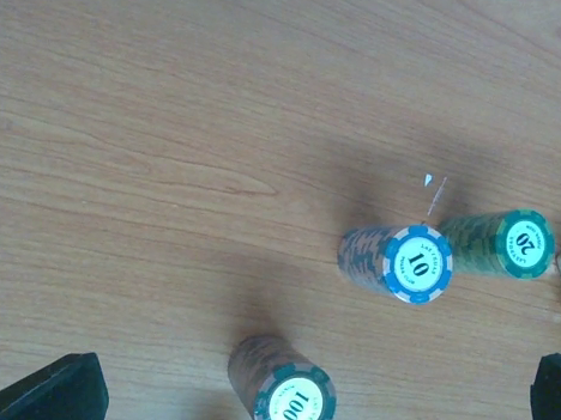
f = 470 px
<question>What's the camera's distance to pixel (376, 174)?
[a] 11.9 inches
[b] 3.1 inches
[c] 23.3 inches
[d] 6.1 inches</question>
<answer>a</answer>
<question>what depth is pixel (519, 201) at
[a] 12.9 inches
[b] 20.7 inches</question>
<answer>a</answer>
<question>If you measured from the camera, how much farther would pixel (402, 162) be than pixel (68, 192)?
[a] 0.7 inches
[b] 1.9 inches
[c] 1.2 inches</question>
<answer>b</answer>
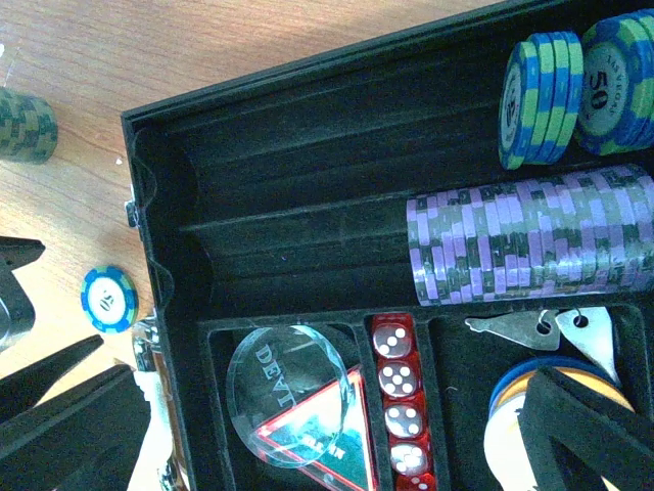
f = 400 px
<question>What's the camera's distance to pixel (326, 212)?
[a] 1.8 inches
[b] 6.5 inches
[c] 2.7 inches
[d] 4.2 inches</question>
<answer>b</answer>
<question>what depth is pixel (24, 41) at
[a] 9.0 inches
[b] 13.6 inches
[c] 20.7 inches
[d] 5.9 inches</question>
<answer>a</answer>
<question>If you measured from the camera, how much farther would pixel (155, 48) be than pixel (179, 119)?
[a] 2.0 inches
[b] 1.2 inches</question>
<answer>b</answer>
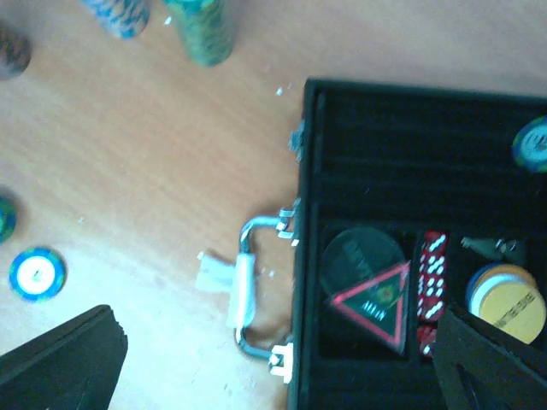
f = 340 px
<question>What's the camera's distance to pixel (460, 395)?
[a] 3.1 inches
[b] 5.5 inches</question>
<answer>a</answer>
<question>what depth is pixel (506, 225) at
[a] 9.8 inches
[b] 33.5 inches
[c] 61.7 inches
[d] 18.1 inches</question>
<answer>a</answer>
